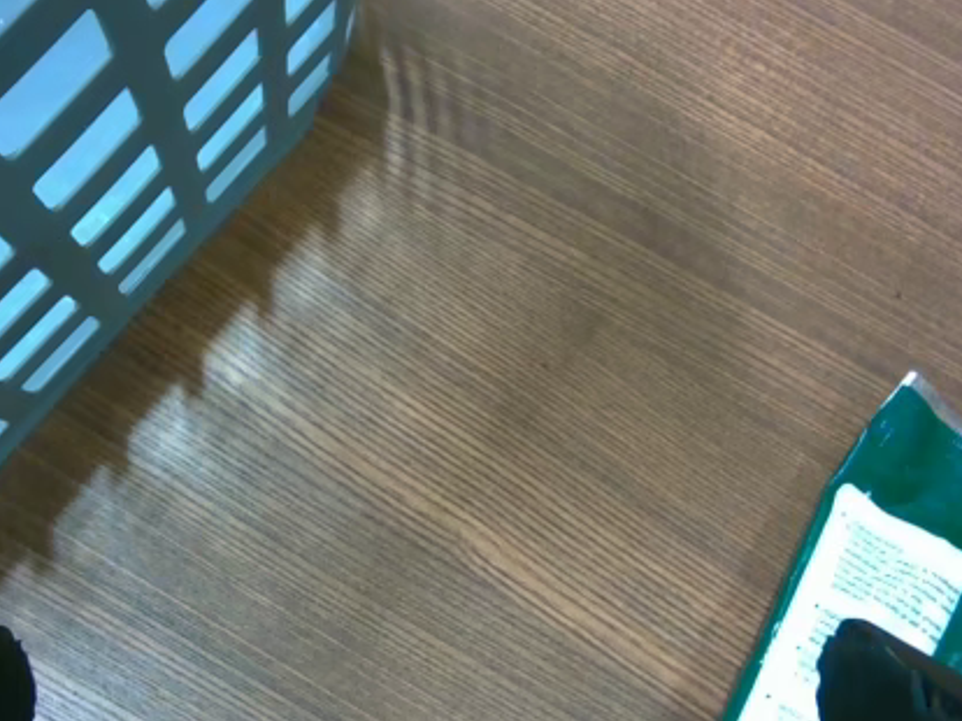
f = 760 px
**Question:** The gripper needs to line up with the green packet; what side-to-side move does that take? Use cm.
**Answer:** right 18.4 cm

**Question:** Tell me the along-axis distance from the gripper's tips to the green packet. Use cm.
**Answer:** around 13.8 cm

